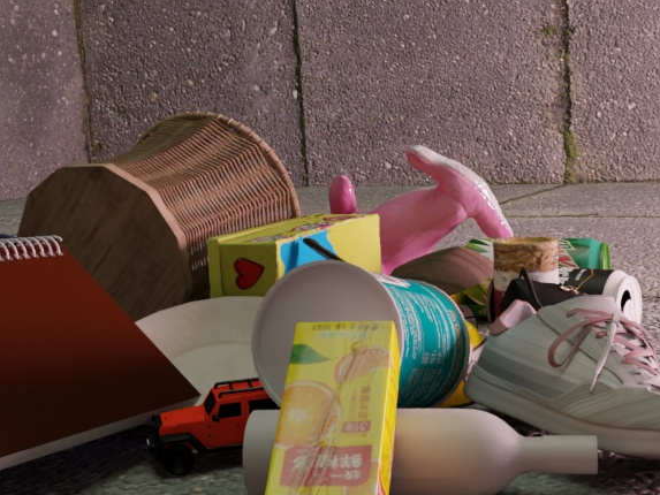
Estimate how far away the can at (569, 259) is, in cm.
108.1
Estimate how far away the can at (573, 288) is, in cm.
96.2
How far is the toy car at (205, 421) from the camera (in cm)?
68.8
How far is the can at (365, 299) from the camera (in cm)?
70.4
